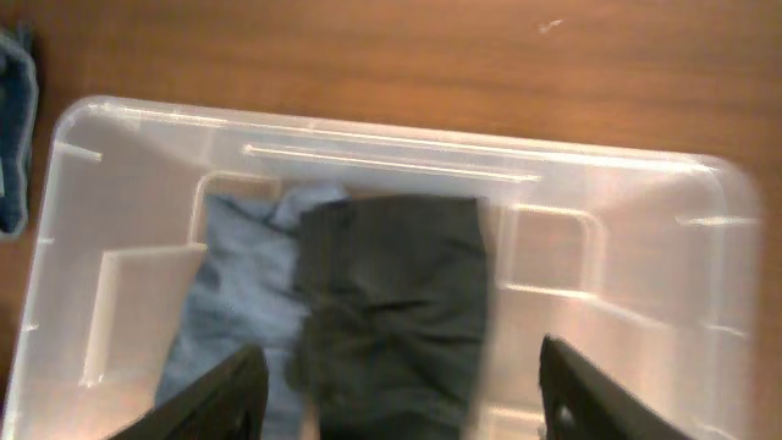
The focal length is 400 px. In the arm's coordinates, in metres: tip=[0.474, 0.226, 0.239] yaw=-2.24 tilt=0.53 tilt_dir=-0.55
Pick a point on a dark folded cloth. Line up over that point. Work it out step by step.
Dark folded cloth: at (391, 304)
Spot straight below the gripper: (406, 291)
Error right in the picture ≈ -0.011 m
Error up in the picture ≈ -0.010 m
Picture right, in the arm's axes = (cos(yaw), sin(yaw)) = (cos(-2.24), sin(-2.24)) = (-0.620, -0.784)
Picture up, in the arm's axes = (-sin(yaw), cos(yaw)) = (0.784, -0.620)
Move = error right × picture right + error up × picture up = -0.011 × (-0.620, -0.784) + (-0.010) × (0.784, -0.620) = (-0.001, 0.015) m
Target = tip + move = (0.474, 0.226) + (-0.001, 0.015) = (0.473, 0.241) m
Length of the move = √((-0.001)² + 0.015²) = 0.015 m
Already lined up (within 0.02 m)? 0.015 < 0.02, so yes
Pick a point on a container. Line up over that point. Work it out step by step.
Container: at (403, 144)
Spot straight below the gripper: (406, 291)
Error right in the picture ≈ 0.000 m
Error up in the picture ≈ 0.088 m
Picture right, in the arm's axes = (cos(yaw), sin(yaw)) = (cos(-2.24), sin(-2.24)) = (-0.620, -0.784)
Picture up, in the arm's axes = (-sin(yaw), cos(yaw)) = (0.784, -0.620)
Move = error right × picture right + error up × picture up = 0.000 × (-0.620, -0.784) + 0.088 × (0.784, -0.620) = (0.069, -0.055) m
Target = tip + move = (0.474, 0.226) + (0.069, -0.055) = (0.543, 0.171) m
Length of the move = √(0.069² + (-0.055)²) = 0.088 m
Already lined up (within 0.02 m)? 0.088 ≥ 0.02, so no
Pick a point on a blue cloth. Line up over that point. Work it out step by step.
Blue cloth: at (232, 304)
Spot straight below the gripper: (406, 291)
Error right in the picture ≈ -0.132 m
Error up in the picture ≈ -0.012 m
Picture right, in the arm's axes = (cos(yaw), sin(yaw)) = (cos(-2.24), sin(-2.24)) = (-0.620, -0.784)
Picture up, in the arm's axes = (-sin(yaw), cos(yaw)) = (0.784, -0.620)
Move = error right × picture right + error up × picture up = -0.132 × (-0.620, -0.784) + (-0.012) × (0.784, -0.620) = (0.072, 0.111) m
Target = tip + move = (0.474, 0.226) + (0.072, 0.111) = (0.546, 0.337) m
Length of the move = √(0.072² + 0.111²) = 0.132 m
Already lined up (within 0.02 m)? 0.132 ≥ 0.02, so no
